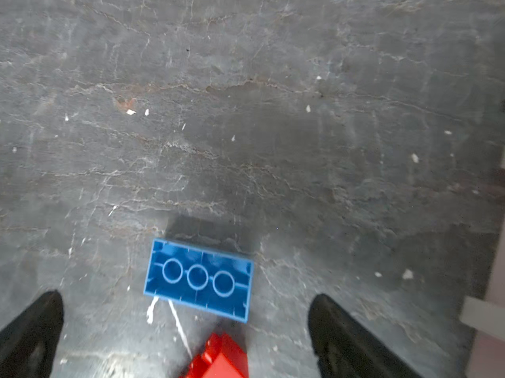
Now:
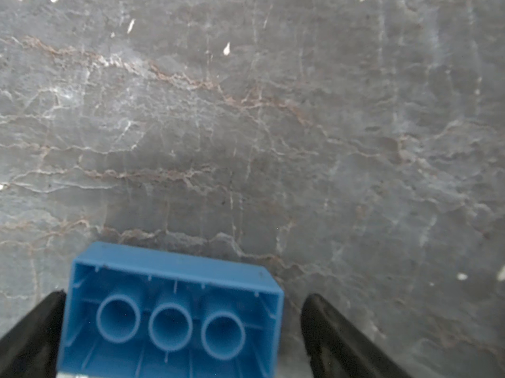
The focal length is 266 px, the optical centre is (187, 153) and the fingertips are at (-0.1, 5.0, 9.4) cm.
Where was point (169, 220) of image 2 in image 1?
[200, 229]
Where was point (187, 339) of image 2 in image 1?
[205, 284]
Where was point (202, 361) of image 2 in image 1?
[213, 298]
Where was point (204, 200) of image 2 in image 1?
[219, 218]
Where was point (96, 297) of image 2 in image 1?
[162, 260]
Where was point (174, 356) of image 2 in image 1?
[199, 293]
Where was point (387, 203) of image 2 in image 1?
[327, 226]
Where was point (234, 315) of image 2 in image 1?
[230, 273]
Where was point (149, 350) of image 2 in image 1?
[187, 290]
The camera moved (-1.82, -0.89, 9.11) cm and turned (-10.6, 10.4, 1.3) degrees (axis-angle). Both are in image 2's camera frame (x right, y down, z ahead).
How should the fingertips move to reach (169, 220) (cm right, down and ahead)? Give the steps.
Same point in image 1: (200, 229)
Lens distortion: small
Without the rotation = (200, 229) rotated by (10.6, -10.4, -1.3) degrees = (153, 178)
Shift in y = 178 − 220 = -42 px
Pixels from centre = 178 − 153 = 25 px
Depth = (focal length × move down − pixels from centre × move ahead) ÷ shift = (266 × (-0.89) − 25 × 9.11) ÷ (-42) = (-236.74 − 227.75) ÷ (-42) = -464.49 ÷ (-42) = 11.1 cm
Right of the camera ≈ -0.8 cm
Down from the camera ≈ 2.6 cm
From the fingertips = (right, down, depth) − fingertips = (-0.8, 2.6, 11.1) − (-0.1, 5.0, 9.4) = (-0.7, -2.4, 1.7) cm
Between the fingers? no
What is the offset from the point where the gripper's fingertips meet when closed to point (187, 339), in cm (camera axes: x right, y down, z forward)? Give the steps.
Same point in image 1: (205, 284)
Lens distortion: small
Without the rotation = (205, 284) rotated by (10.6, -10.4, -1.3) degrees = (159, 228)
Shift in y = 228 − 339 = -111 px
Pixels from centre = 228 − 153 = 75 px
Depth = (focal length × move down − pixels from centre × move ahead) ÷ shift = (266 × (-0.89) − 75 × 9.11) ÷ (-111) = (-236.74 − 683.25) ÷ (-111) = -919.99 ÷ (-111) = 8.3 cm
Right of the camera ≈ 0.0 cm
Down from the camera ≈ 5.5 cm
From the fingertips = (right, down, depth) − fingertips = (0.0, 5.5, 8.3) − (-0.1, 5.0, 9.4) = (0.1, 0.5, -1.1) cm
Between the fingers? yes
